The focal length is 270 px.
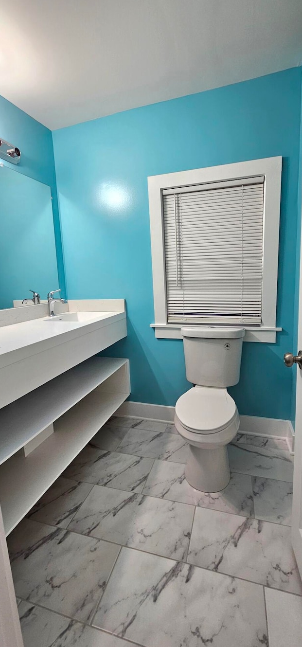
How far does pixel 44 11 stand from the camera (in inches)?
46.6

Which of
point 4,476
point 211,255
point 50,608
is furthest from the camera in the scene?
point 211,255

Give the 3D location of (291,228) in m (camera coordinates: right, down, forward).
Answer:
(0.86, -0.58, 1.67)

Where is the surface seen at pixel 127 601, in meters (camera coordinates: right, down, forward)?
(-0.09, 1.00, 0.99)

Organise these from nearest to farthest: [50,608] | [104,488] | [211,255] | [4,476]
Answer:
[50,608], [4,476], [104,488], [211,255]

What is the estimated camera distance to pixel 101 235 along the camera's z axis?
2.08 meters

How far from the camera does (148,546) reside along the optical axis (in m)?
1.19

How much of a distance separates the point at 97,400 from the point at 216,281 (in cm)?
125

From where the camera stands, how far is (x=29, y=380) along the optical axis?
3.71 ft

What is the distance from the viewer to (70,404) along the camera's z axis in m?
1.45

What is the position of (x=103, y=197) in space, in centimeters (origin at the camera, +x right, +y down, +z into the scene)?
(-35, -93, 203)

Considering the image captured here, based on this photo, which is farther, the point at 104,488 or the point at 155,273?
the point at 155,273

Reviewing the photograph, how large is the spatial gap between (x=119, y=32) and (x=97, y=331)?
1496mm

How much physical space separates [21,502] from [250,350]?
1.52 metres

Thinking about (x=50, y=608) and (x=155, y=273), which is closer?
(x=50, y=608)

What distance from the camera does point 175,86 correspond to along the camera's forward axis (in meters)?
1.67

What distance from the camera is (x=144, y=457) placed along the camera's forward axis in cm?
179

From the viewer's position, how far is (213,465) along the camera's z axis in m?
1.45

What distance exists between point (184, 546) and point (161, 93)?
2477 millimetres

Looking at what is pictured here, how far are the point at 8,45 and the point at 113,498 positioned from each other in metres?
2.36

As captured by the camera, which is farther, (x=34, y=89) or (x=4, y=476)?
(x=34, y=89)

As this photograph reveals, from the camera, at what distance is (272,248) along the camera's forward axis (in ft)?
5.56

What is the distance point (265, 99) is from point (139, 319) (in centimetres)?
157
